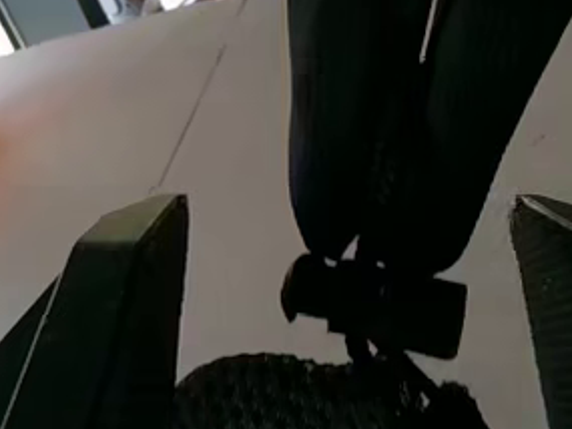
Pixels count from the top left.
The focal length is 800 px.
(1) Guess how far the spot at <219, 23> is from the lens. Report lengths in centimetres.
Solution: 55.1 centimetres.
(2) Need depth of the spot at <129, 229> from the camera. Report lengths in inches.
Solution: 3.4 inches.
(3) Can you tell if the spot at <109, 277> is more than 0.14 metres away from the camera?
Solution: No.
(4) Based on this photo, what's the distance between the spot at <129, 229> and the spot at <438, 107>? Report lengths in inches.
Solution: 1.4 inches.
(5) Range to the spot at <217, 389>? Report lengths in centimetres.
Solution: 8.3 centimetres.
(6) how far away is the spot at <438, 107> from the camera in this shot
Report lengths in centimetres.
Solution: 7.7 centimetres.
